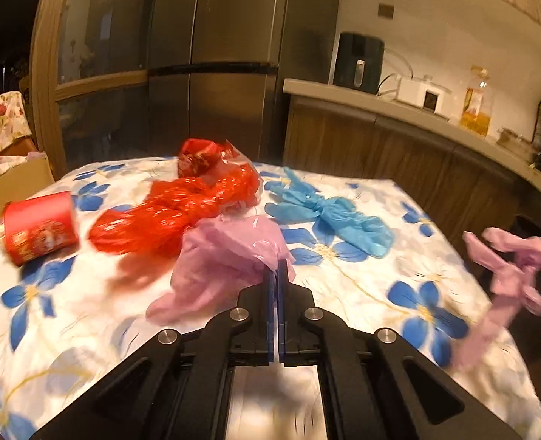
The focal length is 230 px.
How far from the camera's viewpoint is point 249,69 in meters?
0.651

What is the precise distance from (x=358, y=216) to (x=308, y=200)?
6.2 cm

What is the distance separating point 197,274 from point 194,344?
6.6 centimetres

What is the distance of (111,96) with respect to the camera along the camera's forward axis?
828mm

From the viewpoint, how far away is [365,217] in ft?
0.842

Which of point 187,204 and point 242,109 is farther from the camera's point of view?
point 242,109

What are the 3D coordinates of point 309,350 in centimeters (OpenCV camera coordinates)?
(1.3, 4.4, 6.8)

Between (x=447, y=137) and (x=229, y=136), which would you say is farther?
(x=229, y=136)

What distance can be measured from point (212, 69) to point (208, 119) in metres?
0.199

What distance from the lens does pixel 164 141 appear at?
1.006 meters

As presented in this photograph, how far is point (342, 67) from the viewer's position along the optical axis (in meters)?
0.843

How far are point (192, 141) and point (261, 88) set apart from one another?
1.811 ft

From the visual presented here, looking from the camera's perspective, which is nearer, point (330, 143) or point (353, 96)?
point (353, 96)

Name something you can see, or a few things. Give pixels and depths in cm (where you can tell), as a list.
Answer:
- red plastic bag [186, 206]: 18.0 cm
- cardboard box [9, 188]
- floral tablecloth [88, 324]
- pink plastic bag [220, 263]: 13.0 cm
- blue bag [334, 214]: 25.2 cm

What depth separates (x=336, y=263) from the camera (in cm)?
20.9

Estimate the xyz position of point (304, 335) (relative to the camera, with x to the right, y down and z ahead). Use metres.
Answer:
(0.012, 0.041, 0.075)

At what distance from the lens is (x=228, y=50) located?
0.640 meters

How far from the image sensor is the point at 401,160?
0.675m
